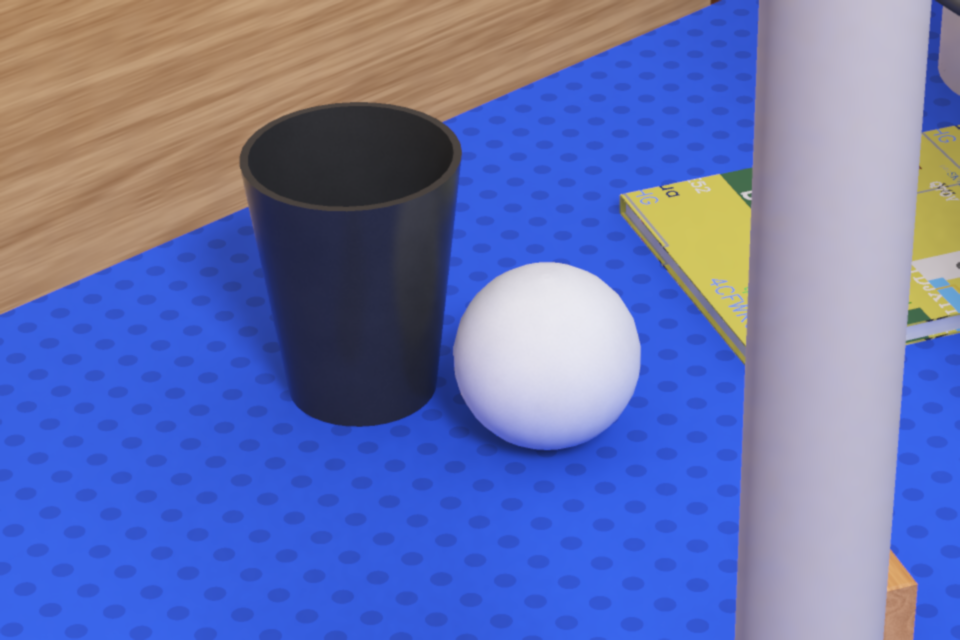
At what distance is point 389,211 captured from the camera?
942 mm

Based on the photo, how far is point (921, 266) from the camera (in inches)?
42.10

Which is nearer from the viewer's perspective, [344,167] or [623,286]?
[344,167]

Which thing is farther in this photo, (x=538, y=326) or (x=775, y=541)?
(x=538, y=326)

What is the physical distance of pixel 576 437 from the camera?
964 mm

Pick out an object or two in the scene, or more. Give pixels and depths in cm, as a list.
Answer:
- ball (547, 356): 94.4 cm

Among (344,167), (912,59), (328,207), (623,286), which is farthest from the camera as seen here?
(623,286)

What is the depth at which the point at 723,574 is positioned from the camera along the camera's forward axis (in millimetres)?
924

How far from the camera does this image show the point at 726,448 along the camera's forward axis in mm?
985

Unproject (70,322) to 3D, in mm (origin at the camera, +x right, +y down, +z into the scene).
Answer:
(-159, 1, 1065)

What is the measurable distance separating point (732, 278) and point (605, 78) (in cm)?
19.1

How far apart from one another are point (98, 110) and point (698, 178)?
0.41m

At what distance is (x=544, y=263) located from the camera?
973 millimetres

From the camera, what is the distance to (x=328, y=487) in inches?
38.21

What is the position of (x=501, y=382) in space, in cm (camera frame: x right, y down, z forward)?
(0.7, 2.2, 95.0)

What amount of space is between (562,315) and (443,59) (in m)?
0.64

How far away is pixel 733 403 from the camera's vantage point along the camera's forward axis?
1.01 meters

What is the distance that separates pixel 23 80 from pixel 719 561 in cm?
57.9
